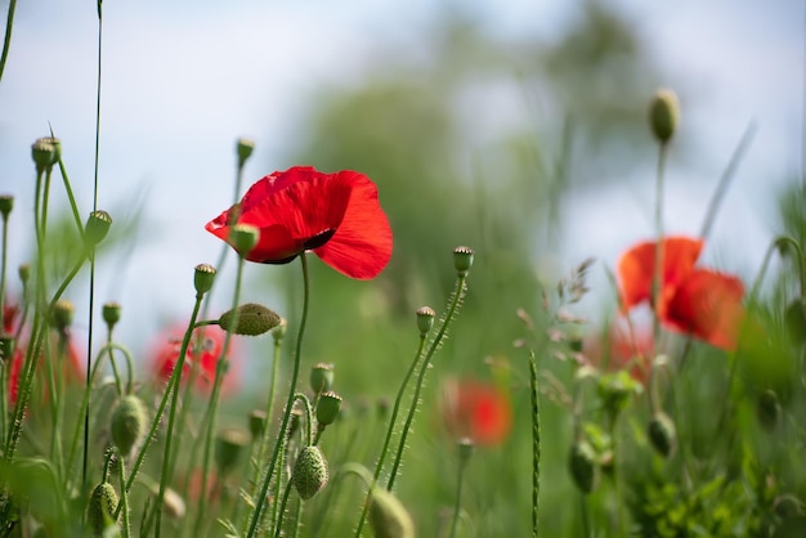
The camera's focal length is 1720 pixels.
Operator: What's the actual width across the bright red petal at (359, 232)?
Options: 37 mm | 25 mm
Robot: 37 mm
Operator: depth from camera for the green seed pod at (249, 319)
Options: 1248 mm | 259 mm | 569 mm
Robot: 569 mm
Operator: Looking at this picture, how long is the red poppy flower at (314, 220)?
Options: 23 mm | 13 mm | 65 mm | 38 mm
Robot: 65 mm
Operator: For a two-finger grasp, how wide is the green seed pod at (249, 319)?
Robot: 11 mm
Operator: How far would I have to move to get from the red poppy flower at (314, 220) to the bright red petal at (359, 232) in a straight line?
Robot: 18 mm
